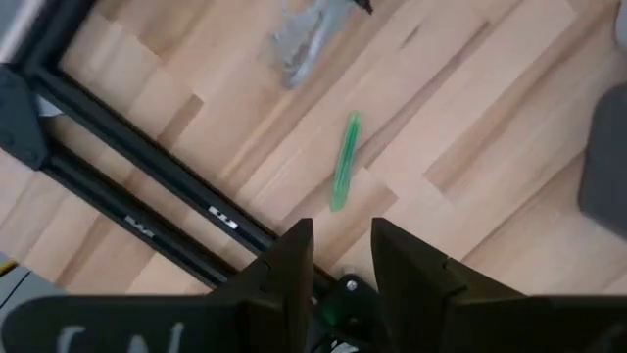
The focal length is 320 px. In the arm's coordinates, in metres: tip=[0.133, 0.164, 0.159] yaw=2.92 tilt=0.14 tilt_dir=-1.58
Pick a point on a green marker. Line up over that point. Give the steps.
Green marker: at (344, 163)
Going straight down, the gripper lands at: (334, 158)
Offset right in the image ≈ 0.009 m
Offset up in the image ≈ -0.003 m
Image right, in the arm's axes = (cos(yaw), sin(yaw)) = (cos(2.92), sin(2.92)) = (-0.976, 0.220)
Image up, in the arm's axes = (-sin(yaw), cos(yaw)) = (-0.220, -0.976)
Move = offset right · image right + offset up · image up = 0.009 · (-0.976, 0.220) + (-0.003) · (-0.220, -0.976) = (-0.008, 0.005) m
Target = tip + move = (0.133, 0.164) + (-0.008, 0.005) = (0.125, 0.169) m
Distance to move = √((-0.008)² + 0.005²) = 0.009 m
Lined up to begin with (within 0.02 m)? 0.009 < 0.02, so yes
